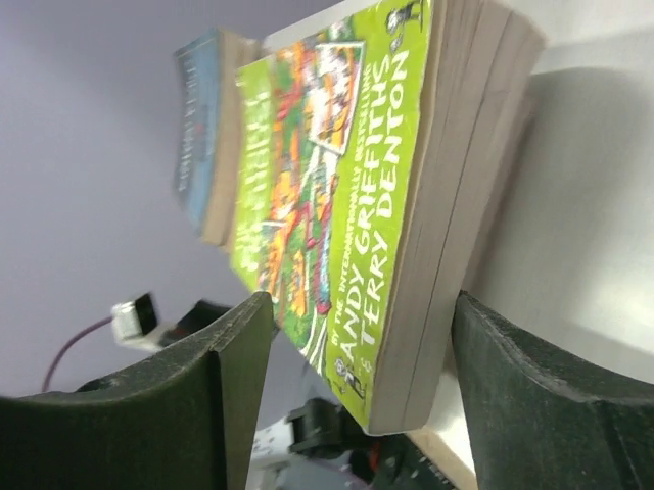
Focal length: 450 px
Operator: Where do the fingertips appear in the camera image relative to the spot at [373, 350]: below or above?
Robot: Above.
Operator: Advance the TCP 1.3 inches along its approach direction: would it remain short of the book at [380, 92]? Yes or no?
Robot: Yes.
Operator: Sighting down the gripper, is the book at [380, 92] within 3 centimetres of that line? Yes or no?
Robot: No.
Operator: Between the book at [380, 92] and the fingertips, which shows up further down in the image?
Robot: The fingertips.
